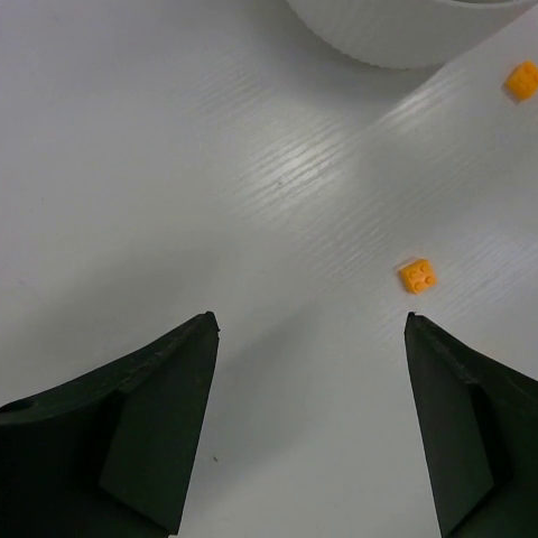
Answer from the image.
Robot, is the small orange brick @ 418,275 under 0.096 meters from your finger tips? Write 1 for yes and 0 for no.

0

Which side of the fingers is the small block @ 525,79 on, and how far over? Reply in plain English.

To be in line with the small block @ 525,79, the fingertips should slide 0.127 meters right.

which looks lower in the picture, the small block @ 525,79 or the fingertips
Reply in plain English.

The fingertips are lower in the picture.

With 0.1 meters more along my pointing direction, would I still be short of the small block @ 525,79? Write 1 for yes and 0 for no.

1

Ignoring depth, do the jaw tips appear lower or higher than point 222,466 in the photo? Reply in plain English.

In the photo, the jaw tips appear higher than point 222,466.

